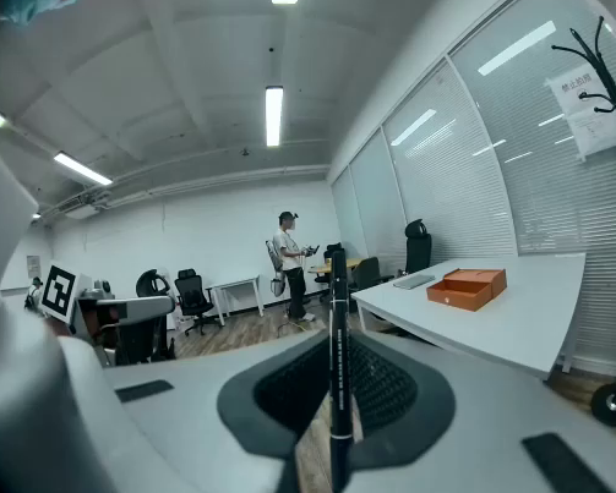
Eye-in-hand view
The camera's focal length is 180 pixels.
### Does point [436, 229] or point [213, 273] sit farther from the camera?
point [213, 273]

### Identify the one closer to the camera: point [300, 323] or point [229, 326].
point [300, 323]

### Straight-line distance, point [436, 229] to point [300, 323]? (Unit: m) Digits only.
2.26

